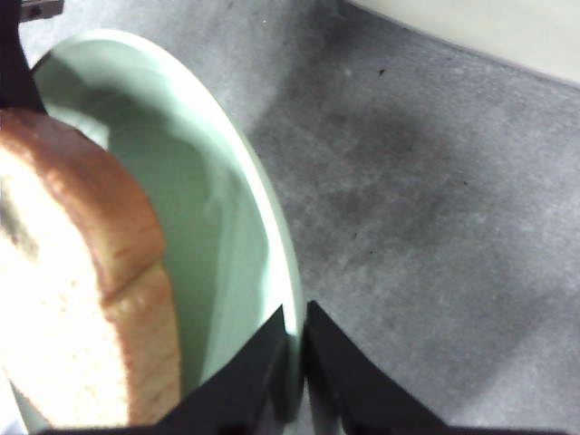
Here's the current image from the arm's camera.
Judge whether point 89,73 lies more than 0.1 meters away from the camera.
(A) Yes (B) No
A
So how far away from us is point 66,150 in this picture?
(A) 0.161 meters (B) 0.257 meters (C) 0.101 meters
C
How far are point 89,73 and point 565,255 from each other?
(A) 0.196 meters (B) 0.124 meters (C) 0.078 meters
A
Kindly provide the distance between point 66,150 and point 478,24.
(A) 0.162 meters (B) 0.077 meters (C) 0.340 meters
A
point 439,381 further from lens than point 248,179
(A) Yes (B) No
A
